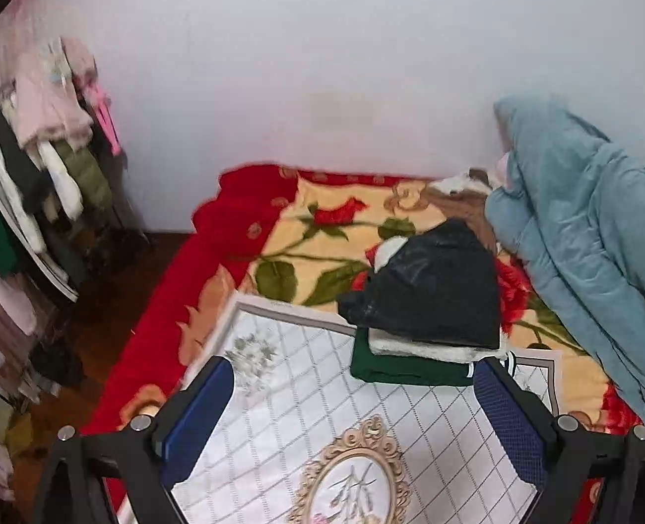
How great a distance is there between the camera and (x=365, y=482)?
426 millimetres

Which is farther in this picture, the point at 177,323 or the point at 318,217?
the point at 318,217

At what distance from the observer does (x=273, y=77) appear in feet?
3.09

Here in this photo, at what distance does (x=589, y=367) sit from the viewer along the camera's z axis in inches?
18.88

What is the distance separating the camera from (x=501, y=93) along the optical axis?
2.532 ft

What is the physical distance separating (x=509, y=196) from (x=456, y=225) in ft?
1.31

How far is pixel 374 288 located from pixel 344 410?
249mm

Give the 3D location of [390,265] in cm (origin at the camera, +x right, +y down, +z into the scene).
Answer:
(12.1, 0.6, 53.3)

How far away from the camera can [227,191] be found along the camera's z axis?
1.10 metres

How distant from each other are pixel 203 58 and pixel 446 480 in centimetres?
144.7

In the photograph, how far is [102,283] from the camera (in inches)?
56.44

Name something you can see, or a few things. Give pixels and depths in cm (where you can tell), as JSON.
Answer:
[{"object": "crowded clothes rack", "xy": [37, 172]}, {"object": "red floral blanket", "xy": [300, 232], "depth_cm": 92.3}, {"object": "white quilted mat", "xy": [350, 430], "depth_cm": 49.9}, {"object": "light blue padded coat", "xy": [612, 252]}]

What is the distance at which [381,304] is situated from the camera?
1.537 feet

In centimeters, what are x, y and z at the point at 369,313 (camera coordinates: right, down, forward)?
(7.2, 7.9, 46.0)

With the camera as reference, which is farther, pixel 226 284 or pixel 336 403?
pixel 226 284

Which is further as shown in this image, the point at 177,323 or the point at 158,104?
the point at 158,104

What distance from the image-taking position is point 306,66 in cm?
89.2

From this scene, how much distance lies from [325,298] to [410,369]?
11.12 inches
